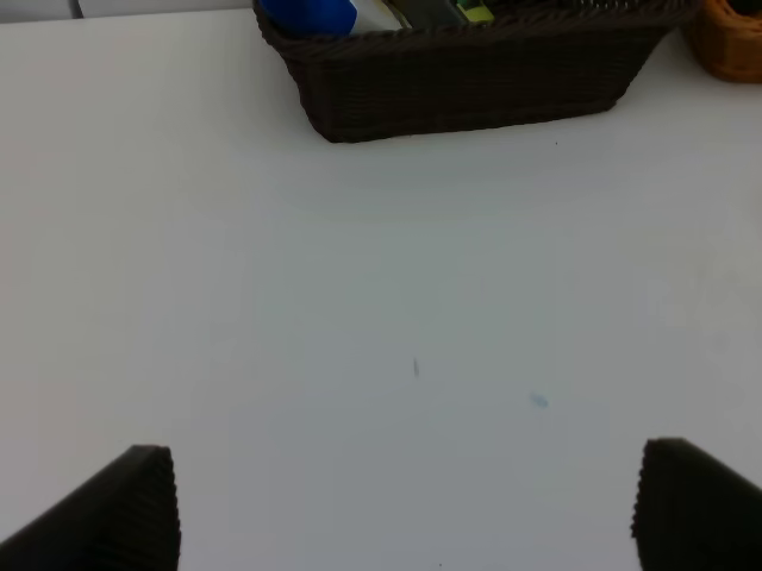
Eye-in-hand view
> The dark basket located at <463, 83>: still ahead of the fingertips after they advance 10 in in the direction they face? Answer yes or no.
Yes.
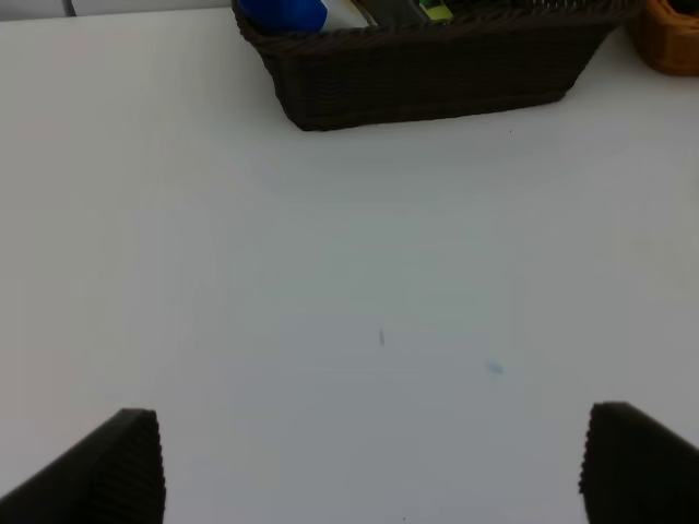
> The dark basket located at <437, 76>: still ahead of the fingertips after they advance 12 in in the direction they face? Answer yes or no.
Yes.
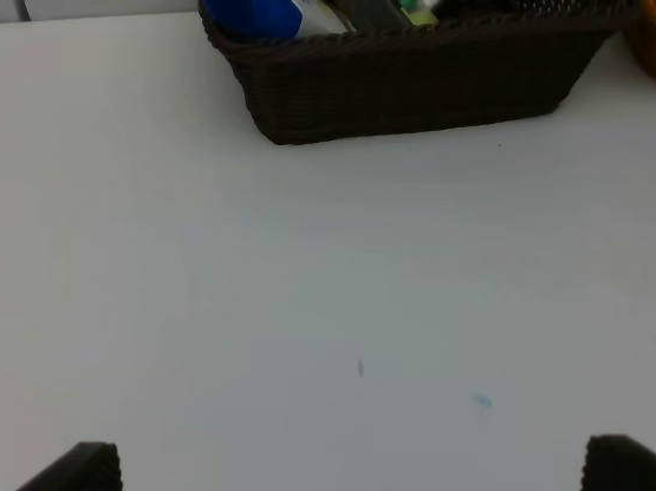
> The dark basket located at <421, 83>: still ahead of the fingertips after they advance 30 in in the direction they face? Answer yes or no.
No.
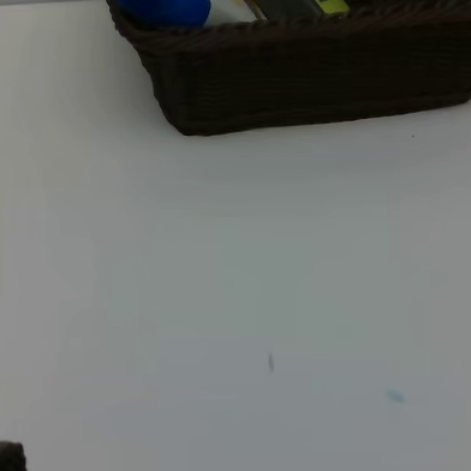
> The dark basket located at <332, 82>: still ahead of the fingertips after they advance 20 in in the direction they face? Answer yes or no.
No.
